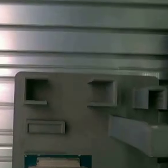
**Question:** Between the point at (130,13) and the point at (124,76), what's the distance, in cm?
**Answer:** Approx. 10.0 cm

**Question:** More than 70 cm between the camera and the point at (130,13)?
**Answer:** No

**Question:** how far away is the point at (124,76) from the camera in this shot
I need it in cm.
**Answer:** Approx. 36.6 cm

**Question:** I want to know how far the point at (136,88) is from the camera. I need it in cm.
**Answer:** Approx. 36.8 cm

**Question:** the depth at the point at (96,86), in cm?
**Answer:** Approx. 35.6 cm

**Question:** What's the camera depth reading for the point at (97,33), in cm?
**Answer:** Approx. 37.0 cm

